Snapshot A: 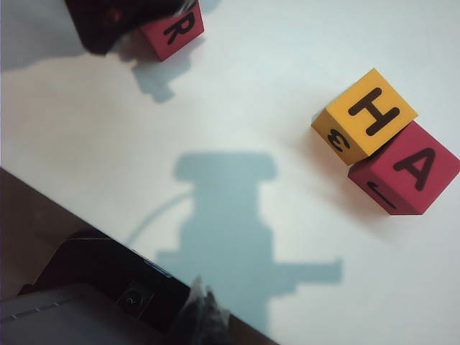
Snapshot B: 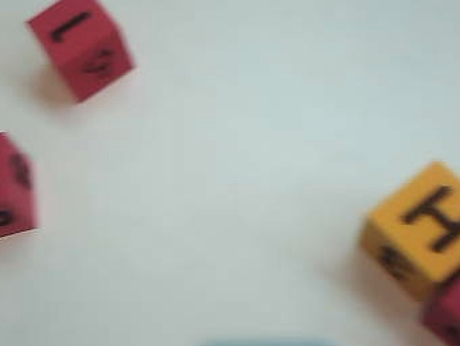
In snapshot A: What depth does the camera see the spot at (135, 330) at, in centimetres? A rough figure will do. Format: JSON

{"result_cm": 76}

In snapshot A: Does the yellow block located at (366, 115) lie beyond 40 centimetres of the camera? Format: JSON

{"result": false}

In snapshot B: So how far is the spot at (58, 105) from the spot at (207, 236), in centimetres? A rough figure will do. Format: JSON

{"result_cm": 15}

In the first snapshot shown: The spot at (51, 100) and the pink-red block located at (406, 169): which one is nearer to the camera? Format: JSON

{"result": "pink-red block located at (406, 169)"}

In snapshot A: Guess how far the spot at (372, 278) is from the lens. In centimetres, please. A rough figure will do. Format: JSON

{"result_cm": 28}

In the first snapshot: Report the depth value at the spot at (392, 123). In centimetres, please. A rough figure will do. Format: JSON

{"result_cm": 25}

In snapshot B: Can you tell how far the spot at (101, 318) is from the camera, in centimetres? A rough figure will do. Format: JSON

{"result_cm": 38}

